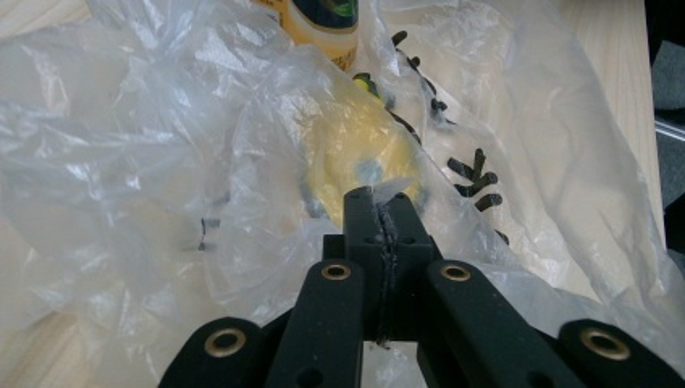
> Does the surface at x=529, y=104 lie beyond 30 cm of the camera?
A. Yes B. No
B.
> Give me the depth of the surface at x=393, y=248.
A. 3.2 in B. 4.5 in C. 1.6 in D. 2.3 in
A.
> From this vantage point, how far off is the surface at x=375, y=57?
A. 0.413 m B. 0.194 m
B.
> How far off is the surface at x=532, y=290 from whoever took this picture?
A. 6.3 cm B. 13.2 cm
B.
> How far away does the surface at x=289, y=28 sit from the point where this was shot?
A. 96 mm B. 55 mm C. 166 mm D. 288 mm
C.
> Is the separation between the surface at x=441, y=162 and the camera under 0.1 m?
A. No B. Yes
A.
